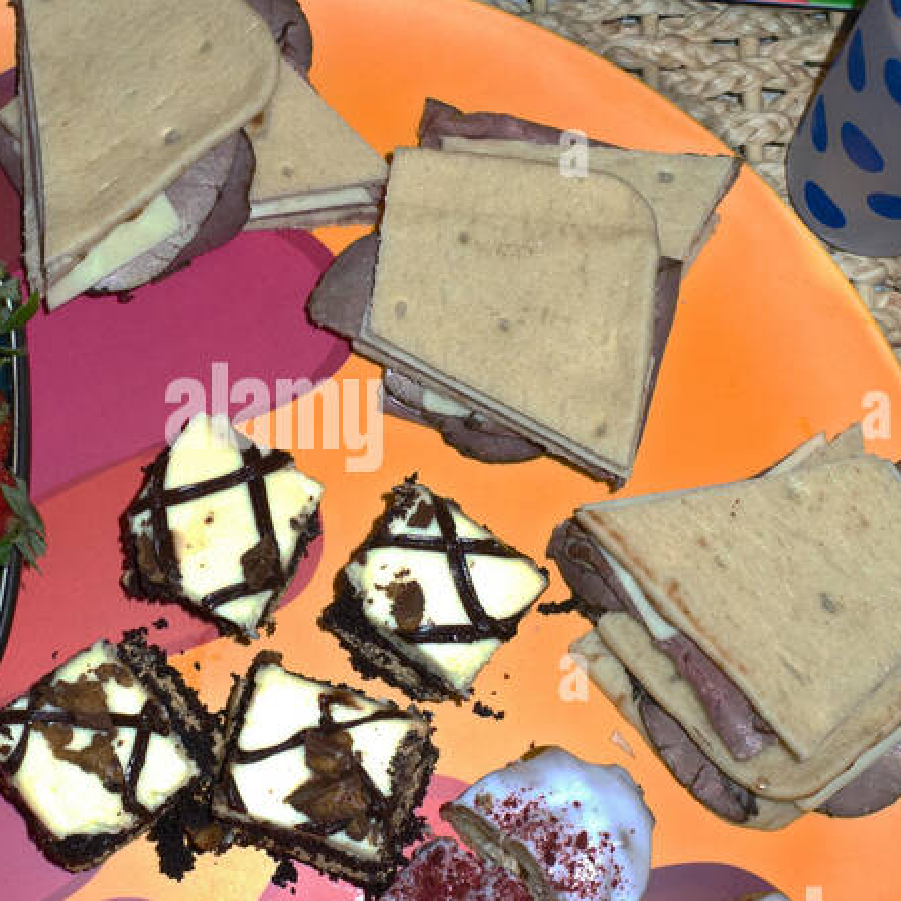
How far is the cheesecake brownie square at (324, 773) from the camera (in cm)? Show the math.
Endpoints: (222, 727), (420, 805)
Actual span ≈ 6.0 cm
Span in pixels = √((420 - 222)² + (805 - 727)²) = 213 px
Focal length ≈ 1990 px
Depth = focal length × actual span / span in pixels = 1990 × 6.0 / 213 = 56.1 cm
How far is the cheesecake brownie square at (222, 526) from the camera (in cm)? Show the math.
Endpoints: (224, 418), (131, 594)
Actual span ≈ 5.8 cm
Span in pixels = √((224 - 131)² + (594 - 418)²) = 199 px
Depth = focal length × actual span / span in pixels = 1990 × 5.8 / 199 = 58.0 cm
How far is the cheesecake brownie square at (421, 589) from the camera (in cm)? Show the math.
Endpoints: (475, 521), (367, 676)
Actual span ≈ 5.5 cm
Span in pixels = √((475 - 367)² + (676 - 521)²) = 189 px
Depth = focal length × actual span / span in pixels = 1990 × 5.5 / 189 = 57.9 cm
